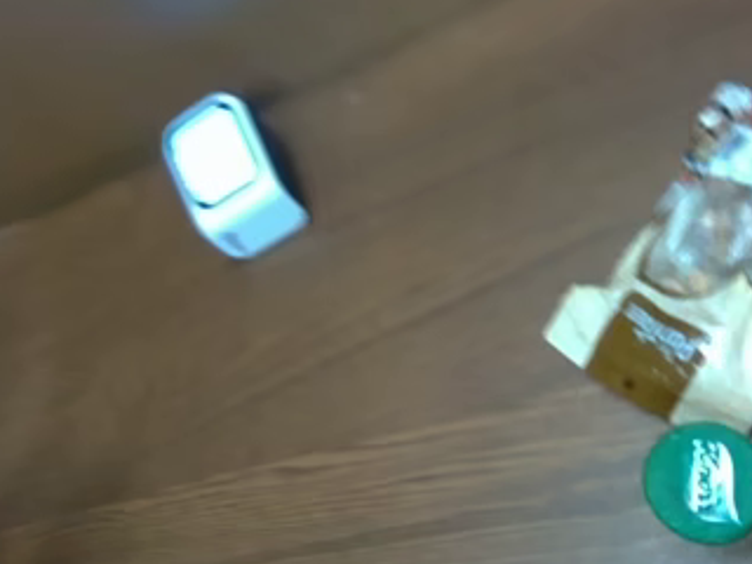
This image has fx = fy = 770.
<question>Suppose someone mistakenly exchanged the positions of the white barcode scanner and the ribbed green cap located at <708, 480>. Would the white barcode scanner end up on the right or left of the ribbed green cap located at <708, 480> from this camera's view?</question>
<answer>Right</answer>
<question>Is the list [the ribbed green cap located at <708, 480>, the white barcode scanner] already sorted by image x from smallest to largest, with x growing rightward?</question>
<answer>No</answer>
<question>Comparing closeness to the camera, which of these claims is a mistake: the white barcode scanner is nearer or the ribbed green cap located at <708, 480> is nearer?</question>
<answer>The white barcode scanner is nearer</answer>
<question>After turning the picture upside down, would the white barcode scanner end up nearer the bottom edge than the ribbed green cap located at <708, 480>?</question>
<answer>Yes</answer>
